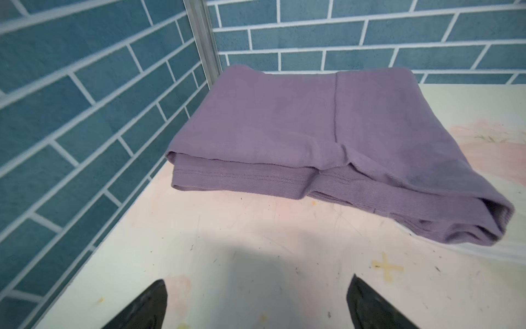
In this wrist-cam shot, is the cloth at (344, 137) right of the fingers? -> Yep
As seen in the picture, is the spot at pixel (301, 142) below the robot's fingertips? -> Nope.
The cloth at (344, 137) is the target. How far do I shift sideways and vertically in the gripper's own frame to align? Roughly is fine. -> It's 4 in right and 1 in up in the gripper's frame.
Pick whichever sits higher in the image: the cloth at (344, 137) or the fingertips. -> The cloth at (344, 137) is higher in the image.
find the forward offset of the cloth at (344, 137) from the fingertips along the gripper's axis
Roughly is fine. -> About 6 in, forward only.
